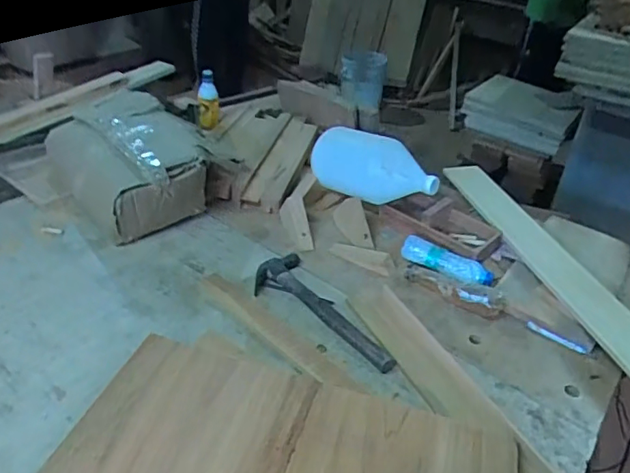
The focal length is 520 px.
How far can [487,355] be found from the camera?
0.913 metres

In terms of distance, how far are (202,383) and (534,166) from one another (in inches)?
76.83

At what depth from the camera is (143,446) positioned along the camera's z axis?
0.690 metres

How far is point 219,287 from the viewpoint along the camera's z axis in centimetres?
100.4

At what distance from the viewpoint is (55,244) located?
3.622 feet

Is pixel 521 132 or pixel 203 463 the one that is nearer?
pixel 203 463

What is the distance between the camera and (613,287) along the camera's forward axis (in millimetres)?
1046

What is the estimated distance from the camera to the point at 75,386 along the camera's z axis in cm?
81.5

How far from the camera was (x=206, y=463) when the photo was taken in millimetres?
686

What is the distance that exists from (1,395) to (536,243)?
1030 millimetres

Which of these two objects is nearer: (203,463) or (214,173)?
(203,463)

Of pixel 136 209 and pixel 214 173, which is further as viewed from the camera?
pixel 214 173

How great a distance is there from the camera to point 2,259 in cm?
106.3

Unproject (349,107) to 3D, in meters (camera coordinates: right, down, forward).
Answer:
(0.105, -0.395, 1.603)

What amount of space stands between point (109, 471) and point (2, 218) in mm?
756

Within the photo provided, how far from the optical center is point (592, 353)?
3.012ft

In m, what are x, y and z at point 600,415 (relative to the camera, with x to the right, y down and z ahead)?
(0.450, 0.283, 0.824)

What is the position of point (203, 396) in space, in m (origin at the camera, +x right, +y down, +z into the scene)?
(-0.164, 0.235, 0.769)

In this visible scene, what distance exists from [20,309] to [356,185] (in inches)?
28.81

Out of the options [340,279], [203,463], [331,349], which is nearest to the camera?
[203,463]

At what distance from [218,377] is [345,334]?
0.239 metres

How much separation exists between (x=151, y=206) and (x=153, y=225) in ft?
0.159

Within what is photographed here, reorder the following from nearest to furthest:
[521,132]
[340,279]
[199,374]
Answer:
[199,374] < [340,279] < [521,132]
